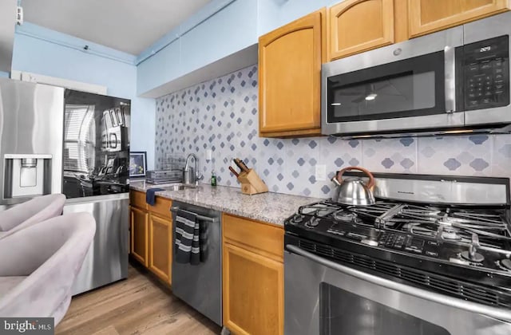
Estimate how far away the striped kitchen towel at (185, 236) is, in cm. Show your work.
Opposite edges: (187, 211), (187, 263)
Physical size ≈ 35.9 cm
Size in pixels = 263 − 211 = 52 px
Focal length ≈ 240 px
Distance from the camera = focal length × physical size / size in pixels = 240 × 35.9 / 52 = 165.7 cm
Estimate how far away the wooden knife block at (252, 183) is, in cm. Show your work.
Opposite edges: (250, 168), (257, 193)
Physical size ≈ 22.2 cm
Size in pixels = √((257 − 250)² + (193 − 168)²) = 26 px
Distance from the camera = focal length × physical size / size in pixels = 240 × 22.2 / 26 = 204.9 cm
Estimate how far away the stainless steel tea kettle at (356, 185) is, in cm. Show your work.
Opposite edges: (332, 181), (374, 181)
Physical size ≈ 23.7 cm
Size in pixels = 374 − 332 = 42 px
Distance from the camera = focal length × physical size / size in pixels = 240 × 23.7 / 42 = 135.4 cm
